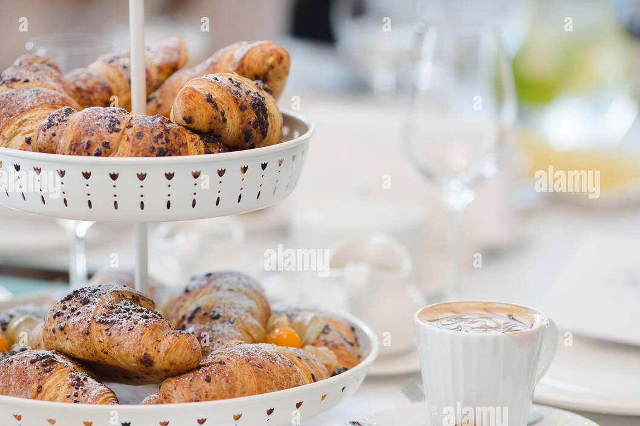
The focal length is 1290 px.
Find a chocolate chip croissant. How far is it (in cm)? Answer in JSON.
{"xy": [241, 374], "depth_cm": 75.9}
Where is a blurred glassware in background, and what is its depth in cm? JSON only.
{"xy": [459, 117], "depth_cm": 116.5}
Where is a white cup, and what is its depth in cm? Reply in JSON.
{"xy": [485, 373], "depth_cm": 76.7}
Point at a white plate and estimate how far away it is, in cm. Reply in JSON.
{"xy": [142, 180], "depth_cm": 74.0}
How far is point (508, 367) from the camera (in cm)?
76.7
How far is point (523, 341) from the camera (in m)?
0.762
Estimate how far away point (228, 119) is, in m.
0.756
